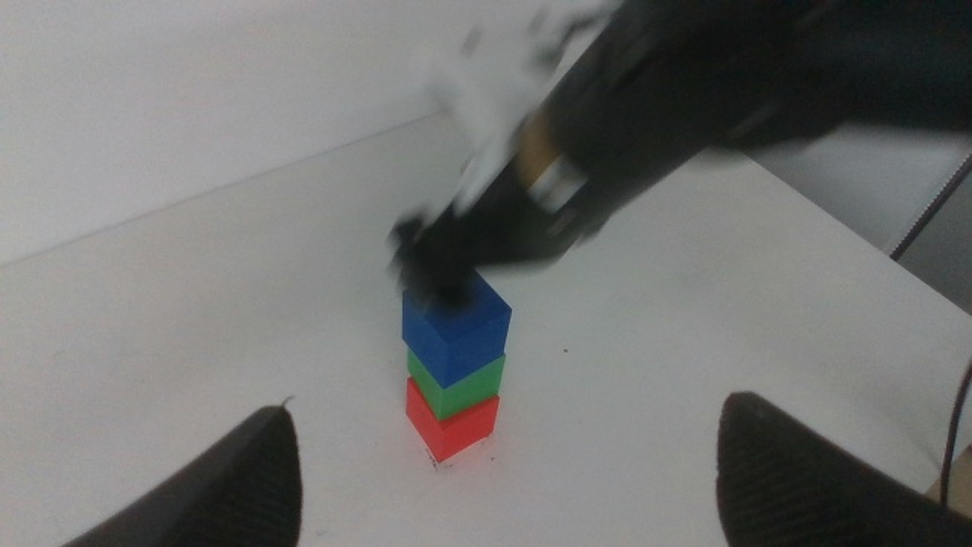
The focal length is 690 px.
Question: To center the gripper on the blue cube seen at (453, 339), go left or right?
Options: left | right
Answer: left

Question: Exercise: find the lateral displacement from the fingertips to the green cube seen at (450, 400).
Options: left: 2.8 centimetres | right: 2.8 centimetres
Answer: left: 2.8 centimetres

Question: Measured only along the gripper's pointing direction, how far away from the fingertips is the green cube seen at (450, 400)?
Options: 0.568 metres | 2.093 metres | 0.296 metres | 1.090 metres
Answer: 0.296 metres

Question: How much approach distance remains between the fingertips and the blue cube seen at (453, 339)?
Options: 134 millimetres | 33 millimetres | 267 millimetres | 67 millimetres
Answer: 267 millimetres

